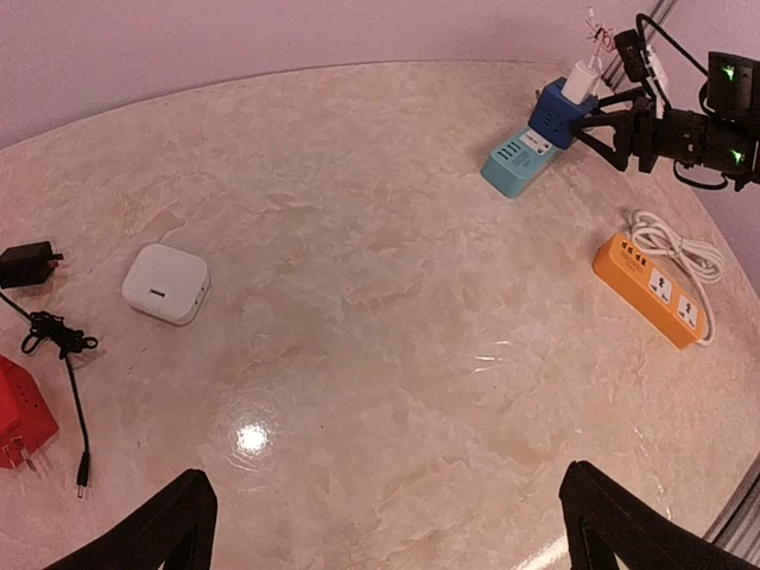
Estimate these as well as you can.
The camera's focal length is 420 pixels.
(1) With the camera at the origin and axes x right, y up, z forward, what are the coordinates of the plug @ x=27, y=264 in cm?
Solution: [-29.4, 1.8, 26.1]
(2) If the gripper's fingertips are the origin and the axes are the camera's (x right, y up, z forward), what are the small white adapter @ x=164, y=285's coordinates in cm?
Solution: [-17.2, 5.1, 20.5]
